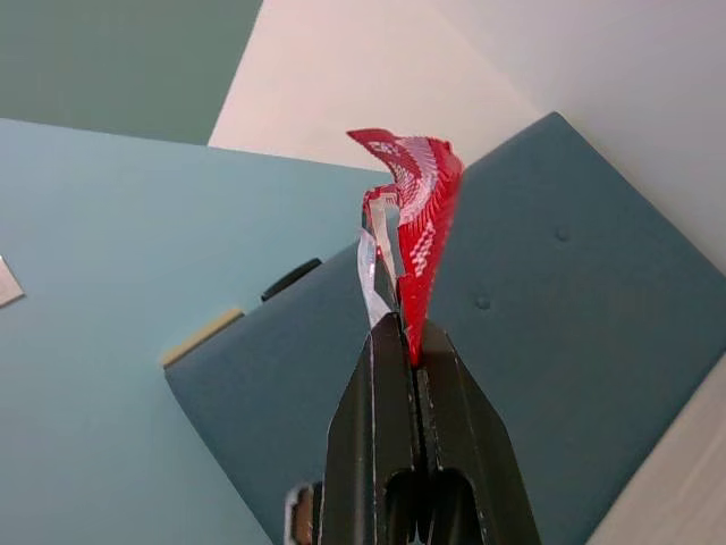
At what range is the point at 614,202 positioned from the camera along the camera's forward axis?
34.68 inches

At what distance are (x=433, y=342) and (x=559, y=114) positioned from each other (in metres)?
0.923

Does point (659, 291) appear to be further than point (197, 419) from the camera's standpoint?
Yes

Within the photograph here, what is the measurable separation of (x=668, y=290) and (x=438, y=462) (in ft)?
3.065

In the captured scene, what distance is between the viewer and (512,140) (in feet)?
2.882

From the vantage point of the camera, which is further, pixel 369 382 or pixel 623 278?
pixel 623 278

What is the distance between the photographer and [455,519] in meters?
0.065

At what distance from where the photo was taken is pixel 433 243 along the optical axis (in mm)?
90

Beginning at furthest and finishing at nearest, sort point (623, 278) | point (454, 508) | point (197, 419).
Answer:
point (623, 278), point (197, 419), point (454, 508)

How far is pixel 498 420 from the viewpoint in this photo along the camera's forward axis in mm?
75

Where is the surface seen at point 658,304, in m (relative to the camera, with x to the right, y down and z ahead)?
(0.520, 0.067, 0.817)

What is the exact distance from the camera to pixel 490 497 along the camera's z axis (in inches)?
2.45

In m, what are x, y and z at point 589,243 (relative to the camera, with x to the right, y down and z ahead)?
(0.406, -0.042, 0.835)

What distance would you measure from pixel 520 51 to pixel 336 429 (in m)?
0.950

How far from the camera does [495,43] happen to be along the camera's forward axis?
35.16 inches

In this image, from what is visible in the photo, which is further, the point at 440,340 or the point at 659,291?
the point at 659,291

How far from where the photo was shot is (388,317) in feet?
0.301

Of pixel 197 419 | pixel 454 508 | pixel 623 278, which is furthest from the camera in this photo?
pixel 623 278

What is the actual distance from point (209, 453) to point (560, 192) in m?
0.736

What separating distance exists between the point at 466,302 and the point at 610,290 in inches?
11.19

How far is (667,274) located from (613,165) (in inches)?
8.75

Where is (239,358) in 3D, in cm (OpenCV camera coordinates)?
(-16.3, 11.9, 60.3)

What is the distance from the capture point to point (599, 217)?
2.802 ft
